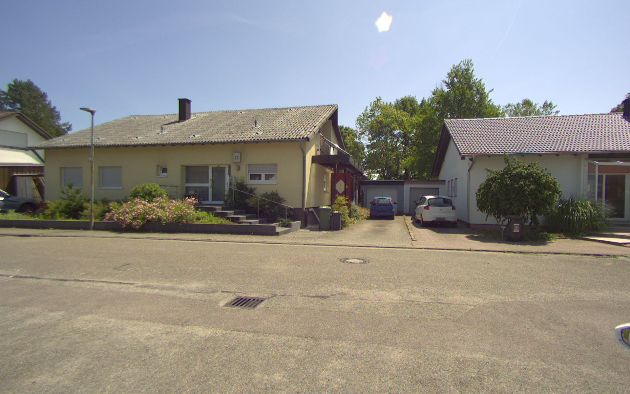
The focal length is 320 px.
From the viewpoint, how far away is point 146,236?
11.2m

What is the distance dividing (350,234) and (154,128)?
14016 millimetres

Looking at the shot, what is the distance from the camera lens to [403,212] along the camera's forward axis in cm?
2433

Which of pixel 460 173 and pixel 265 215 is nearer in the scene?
pixel 265 215

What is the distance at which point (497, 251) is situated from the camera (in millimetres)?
9597

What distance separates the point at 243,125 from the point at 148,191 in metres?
6.24

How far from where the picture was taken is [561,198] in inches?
556

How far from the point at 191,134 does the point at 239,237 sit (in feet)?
28.4

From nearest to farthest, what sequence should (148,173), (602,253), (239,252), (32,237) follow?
(239,252) < (602,253) < (32,237) < (148,173)

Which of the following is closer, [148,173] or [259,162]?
[259,162]

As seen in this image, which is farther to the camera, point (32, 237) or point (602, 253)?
point (32, 237)

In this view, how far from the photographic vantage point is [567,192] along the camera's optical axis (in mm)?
15208

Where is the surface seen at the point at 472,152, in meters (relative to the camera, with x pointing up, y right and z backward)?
(2.12, 7.36, -15.34)

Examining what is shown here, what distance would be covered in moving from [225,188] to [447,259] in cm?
1234

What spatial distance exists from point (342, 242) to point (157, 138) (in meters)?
12.0

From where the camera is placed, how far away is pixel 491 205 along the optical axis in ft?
41.6

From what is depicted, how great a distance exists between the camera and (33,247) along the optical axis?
8.60 meters

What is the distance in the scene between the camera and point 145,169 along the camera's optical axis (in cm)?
1776

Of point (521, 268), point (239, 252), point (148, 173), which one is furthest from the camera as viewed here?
point (148, 173)

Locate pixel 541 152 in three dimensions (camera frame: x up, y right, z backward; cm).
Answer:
(216, 1075, -1546)

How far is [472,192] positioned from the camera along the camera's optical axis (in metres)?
16.2

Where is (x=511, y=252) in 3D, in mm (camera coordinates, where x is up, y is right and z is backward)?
(-1471, 5579, -9307)

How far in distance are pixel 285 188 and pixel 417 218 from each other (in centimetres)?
847
